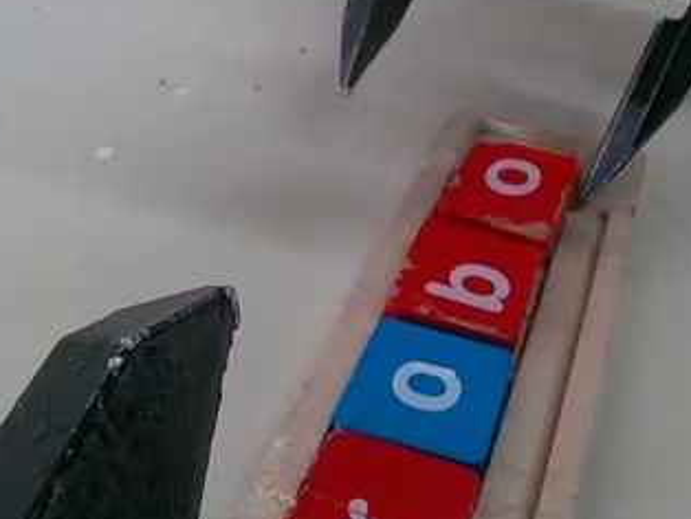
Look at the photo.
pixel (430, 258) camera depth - 206 millimeters
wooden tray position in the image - (564, 449)
